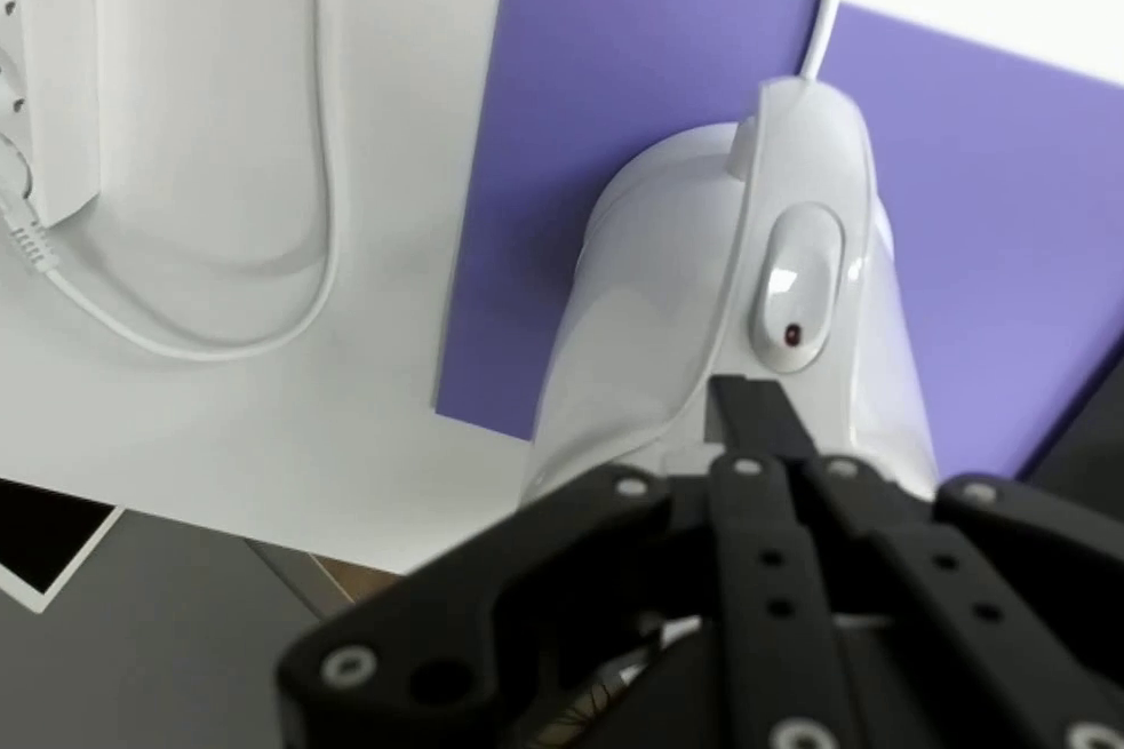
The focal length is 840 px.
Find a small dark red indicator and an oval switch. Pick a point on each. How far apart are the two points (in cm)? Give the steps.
Small dark red indicator: pixel (792, 334), depth ~ 19.5 cm
Oval switch: pixel (802, 270), depth ~ 19.0 cm
Gap across the image ~ 1.5 cm
Depth gap = 19.5 - 19.0 = 0.5 cm
Straight-line distance = sqrt(gap across the image**2 + depth gap**2) = sqrt(1.5**2 + 0.5**2) = 1.6 cm
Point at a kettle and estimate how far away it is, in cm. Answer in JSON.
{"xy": [638, 316], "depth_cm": 24.9}
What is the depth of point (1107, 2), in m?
0.294
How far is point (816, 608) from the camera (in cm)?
8.9
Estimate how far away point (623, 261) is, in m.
0.285
